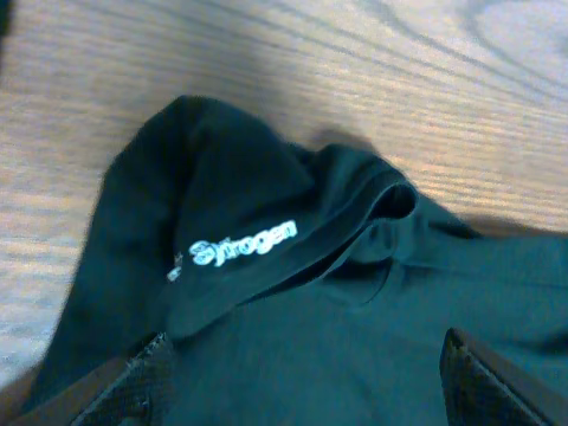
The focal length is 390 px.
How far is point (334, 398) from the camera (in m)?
0.22
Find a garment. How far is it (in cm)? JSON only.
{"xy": [321, 284], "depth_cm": 20.1}
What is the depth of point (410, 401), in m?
0.23
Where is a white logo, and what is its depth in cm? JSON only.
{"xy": [207, 252], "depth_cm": 15.6}
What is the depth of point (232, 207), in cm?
16.4
